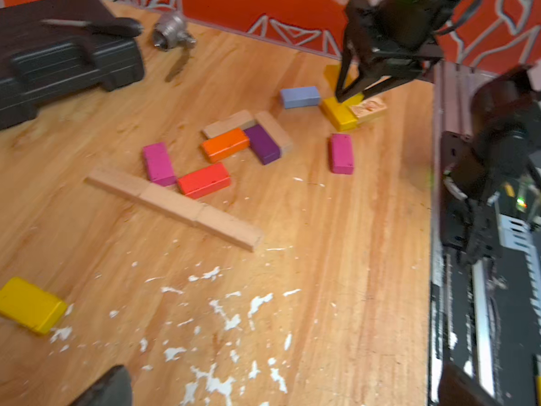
true length of the yellow block at (22, 302) (cm): 6
the purple block at (160, 172) camera distance (cm): 39
